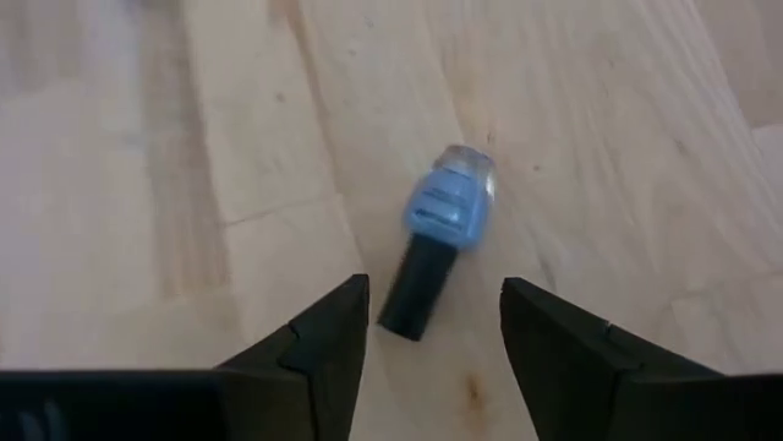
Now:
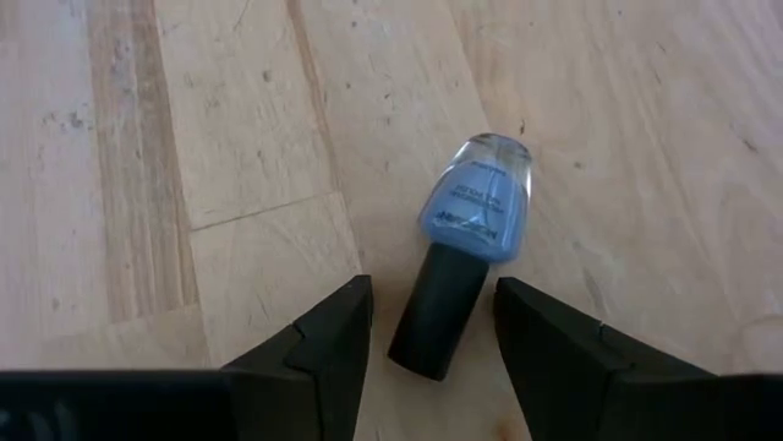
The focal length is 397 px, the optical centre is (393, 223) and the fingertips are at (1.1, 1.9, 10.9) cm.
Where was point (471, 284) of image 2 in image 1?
[443, 265]
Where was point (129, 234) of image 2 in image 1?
[175, 228]
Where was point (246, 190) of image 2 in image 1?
[266, 191]
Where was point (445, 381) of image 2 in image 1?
[422, 341]
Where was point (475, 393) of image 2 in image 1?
[446, 352]
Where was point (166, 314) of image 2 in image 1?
[206, 290]
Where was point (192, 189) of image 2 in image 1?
[224, 191]
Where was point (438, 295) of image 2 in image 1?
[418, 274]
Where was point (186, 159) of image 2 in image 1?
[218, 167]
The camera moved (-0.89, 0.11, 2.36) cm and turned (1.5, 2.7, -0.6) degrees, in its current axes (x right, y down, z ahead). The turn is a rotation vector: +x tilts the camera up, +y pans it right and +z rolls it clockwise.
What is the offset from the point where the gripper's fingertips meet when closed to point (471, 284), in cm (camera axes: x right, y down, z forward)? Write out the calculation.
Same point in image 1: (443, 265)
Lens distortion: small
Without the rotation = (443, 265) rotated by (-1.5, -2.7, 0.6) degrees = (424, 276)
Disparity in x = 424 - 471 = -47 px
Pixels from centre = 424 - 393 = 31 px
Depth = (focal length · move right - pixels from centre · move ahead) / disparity = (397 · (-0.89) - 31 · 2.36) / (-47) = (-353.33 - 73.16) / (-47) = -426.49 / (-47) = 9.1 cm
Right of the camera = (x - centre x) · depth / focal length = (471 - 393) · 9.1 / 397 = 1.8 cm
Down from the camera = (y - centre y) · depth / focal length = (284 - 223) · 9.1 / 397 = 1.4 cm
Offset = (right, down, depth) - fingertips = (1.8, 1.4, 9.1) - (1.1, 1.9, 10.9) = (0.7, -0.5, -1.8) cm
Would the fingertips close on that exact spot? maybe
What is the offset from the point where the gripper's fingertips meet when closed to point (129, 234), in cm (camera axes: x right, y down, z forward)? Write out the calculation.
Same point in image 1: (175, 228)
Lens distortion: small
Without the rotation = (175, 228) rotated by (-1.5, -2.7, 0.6) degrees = (150, 236)
Disparity in x = 150 - 129 = 21 px
Pixels from centre = 150 - 393 = -243 px
Depth = (focal length · move right - pixels from centre · move ahead) / disparity = (397 · (-0.89) - (-243) · 2.36) / 21 = (-353.33 - (-573.48)) / 21 = 220.15 / 21 = 10.5 cm
Right of the camera = (x - centre x) · depth / focal length = (129 - 393) · 10.5 / 397 = -7.0 cm
Down from the camera = (y - centre y) · depth / focal length = (234 - 223) · 10.5 / 397 = 0.3 cm
Offset = (right, down, depth) - fingertips = (-7.0, 0.3, 10.5) - (1.1, 1.9, 10.9) = (-8.1, -1.6, -0.4) cm
Would the fingertips close on that exact spot? no
